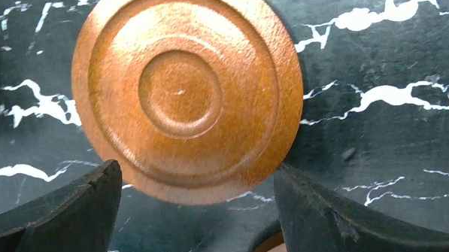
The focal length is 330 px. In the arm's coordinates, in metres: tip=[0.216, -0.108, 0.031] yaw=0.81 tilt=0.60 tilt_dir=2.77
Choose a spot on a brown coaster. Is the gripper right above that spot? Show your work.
Brown coaster: at (188, 80)
Going straight down, the gripper lands at: (200, 160)
Offset right in the picture ~ -0.007 m
Offset up in the picture ~ 0.038 m
Picture right, in the arm's axes = (cos(yaw), sin(yaw)) = (cos(0.81), sin(0.81)) = (0.689, 0.724)
Picture up, in the arm's axes = (-sin(yaw), cos(yaw)) = (-0.724, 0.689)
Move = offset right * picture right + offset up * picture up = -0.007 * (0.689, 0.724) + 0.038 * (-0.724, 0.689) = (-0.032, 0.021) m
Target = tip + move = (0.216, -0.108) + (-0.032, 0.021) = (0.184, -0.087) m
Distance to move = sqrt((-0.032)**2 + 0.021**2) = 0.038 m
Lined up (within 0.02 m)? 0.038 >= 0.02, so no
